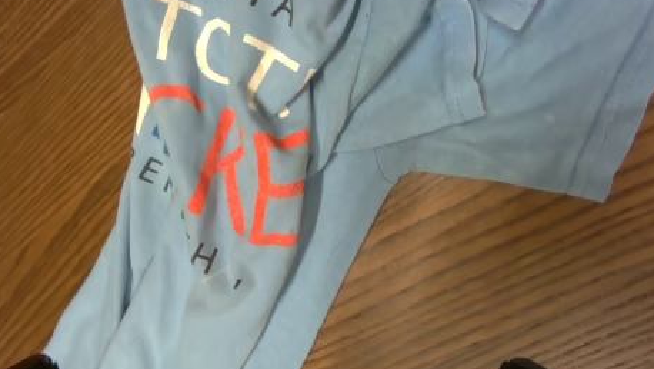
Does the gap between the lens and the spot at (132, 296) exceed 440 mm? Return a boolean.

False

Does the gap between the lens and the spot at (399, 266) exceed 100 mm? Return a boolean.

True

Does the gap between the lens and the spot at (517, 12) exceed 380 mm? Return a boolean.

False

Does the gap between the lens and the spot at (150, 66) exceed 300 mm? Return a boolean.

False

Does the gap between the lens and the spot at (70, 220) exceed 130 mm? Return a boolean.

True

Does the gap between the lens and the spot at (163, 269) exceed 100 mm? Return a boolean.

True

